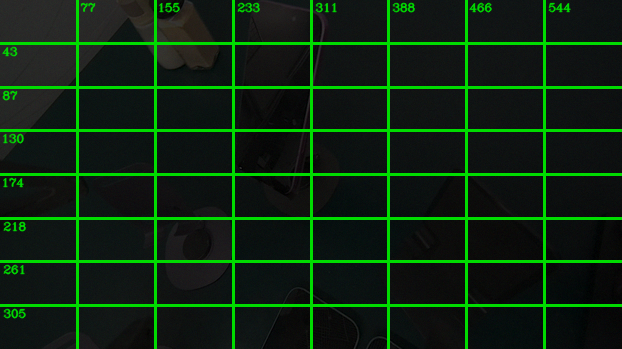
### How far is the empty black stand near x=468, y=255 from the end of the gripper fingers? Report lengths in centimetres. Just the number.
17.1

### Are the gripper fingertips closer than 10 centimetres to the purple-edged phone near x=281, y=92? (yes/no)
No.

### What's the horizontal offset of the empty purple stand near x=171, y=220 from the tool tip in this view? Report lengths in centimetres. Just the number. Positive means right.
-11.1

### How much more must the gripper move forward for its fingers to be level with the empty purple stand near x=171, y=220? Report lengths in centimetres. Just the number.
19.2

